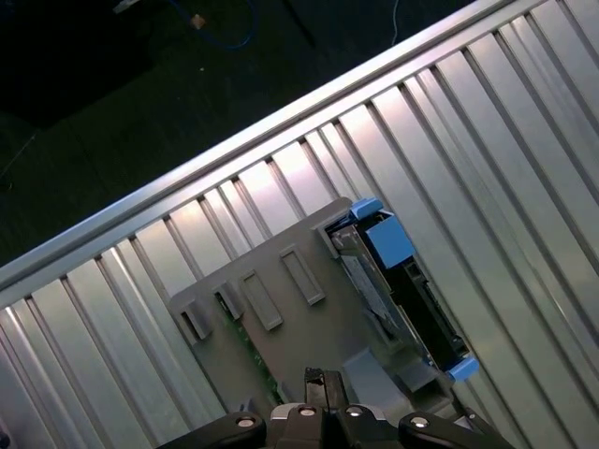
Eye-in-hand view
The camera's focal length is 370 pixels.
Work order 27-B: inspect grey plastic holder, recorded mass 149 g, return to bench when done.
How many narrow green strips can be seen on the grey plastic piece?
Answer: Just one
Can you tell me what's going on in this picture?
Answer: A dark gripper reaches in from the bottom edge towards a grey plastic holder with a black component and blue plastic parts, resting on a ridged metal surface with a dark floor beyond.
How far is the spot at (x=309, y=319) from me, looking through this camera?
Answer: Maybe 14.2 inches.
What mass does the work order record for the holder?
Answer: 149 g
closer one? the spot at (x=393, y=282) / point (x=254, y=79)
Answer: The spot at (x=393, y=282) is nearer.
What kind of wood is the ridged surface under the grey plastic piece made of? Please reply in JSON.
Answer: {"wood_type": null, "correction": "The ridged surface looks like silvery metal, not wood."}
